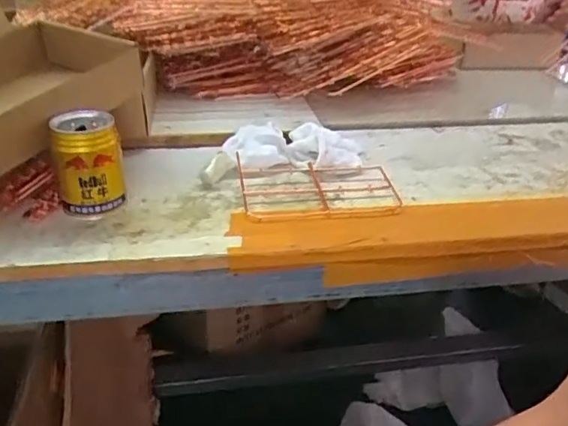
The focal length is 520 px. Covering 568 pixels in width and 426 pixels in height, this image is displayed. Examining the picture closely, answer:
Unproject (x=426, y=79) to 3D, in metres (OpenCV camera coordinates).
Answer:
(0.236, -0.221, 0.864)

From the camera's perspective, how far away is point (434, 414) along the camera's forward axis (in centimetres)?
112.1

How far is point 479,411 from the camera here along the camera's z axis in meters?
1.115

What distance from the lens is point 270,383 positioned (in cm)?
107.6

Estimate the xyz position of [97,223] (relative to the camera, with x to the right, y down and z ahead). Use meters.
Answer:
(-0.180, 0.010, 0.507)

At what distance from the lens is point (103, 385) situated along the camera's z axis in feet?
3.155

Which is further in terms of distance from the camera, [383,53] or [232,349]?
[232,349]

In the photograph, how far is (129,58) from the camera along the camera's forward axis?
0.583 metres

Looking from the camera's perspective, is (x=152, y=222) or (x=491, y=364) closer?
(x=152, y=222)

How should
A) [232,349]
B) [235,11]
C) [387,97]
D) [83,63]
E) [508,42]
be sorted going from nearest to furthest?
[83,63] < [235,11] < [387,97] < [508,42] < [232,349]

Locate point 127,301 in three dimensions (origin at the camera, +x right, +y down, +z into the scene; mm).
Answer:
(-147, 84, 492)

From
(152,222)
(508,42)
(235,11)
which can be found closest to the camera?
(152,222)

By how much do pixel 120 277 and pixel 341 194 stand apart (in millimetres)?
246

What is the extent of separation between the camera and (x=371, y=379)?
110.5 centimetres

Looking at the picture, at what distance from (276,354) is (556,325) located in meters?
0.586

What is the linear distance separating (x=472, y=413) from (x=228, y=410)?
519 mm

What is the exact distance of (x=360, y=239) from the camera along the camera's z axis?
1.644 ft

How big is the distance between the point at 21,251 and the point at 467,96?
0.794 m

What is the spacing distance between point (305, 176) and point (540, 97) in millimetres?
695

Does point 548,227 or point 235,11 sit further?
point 235,11

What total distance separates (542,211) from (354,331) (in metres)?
0.637

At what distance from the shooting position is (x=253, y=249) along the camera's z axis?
484mm

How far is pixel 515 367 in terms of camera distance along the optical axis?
110.8 cm
